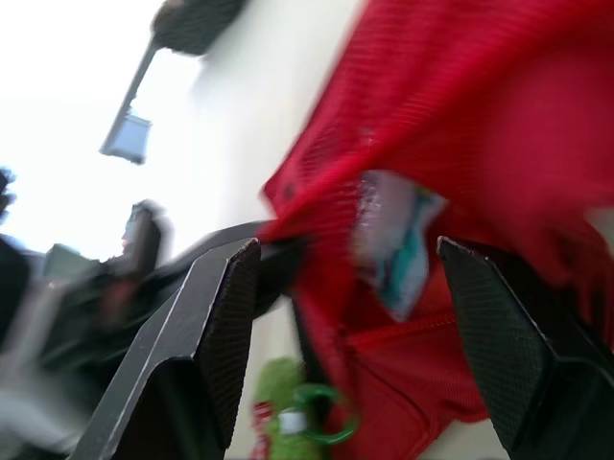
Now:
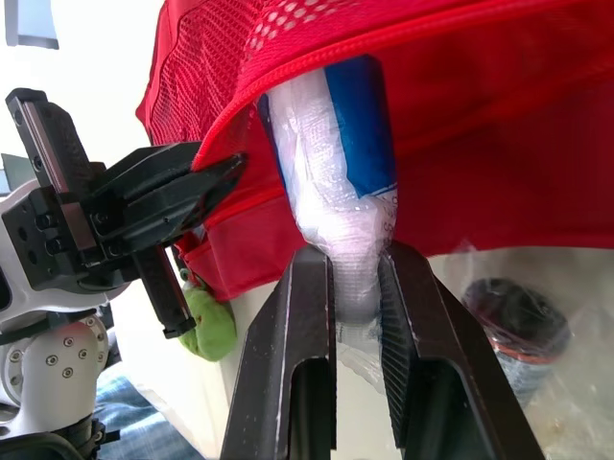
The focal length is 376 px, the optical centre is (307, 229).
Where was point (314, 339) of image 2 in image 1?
on the gripper
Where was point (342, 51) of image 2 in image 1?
moved
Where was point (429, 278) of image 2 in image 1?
on the gripper
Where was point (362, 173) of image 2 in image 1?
moved
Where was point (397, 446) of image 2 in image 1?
on the gripper
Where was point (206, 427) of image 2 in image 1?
out of view
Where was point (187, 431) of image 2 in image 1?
out of view
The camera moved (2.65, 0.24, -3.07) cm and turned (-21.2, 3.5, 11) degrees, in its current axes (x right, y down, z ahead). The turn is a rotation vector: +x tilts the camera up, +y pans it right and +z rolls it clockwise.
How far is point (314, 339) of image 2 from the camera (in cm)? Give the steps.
Match in image 1: it moves with the camera, so can't triangulate
Depth ≈ 6.0 cm
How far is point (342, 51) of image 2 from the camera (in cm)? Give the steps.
Match in image 1: it moved, so can't triangulate
Depth ≈ 6.5 cm
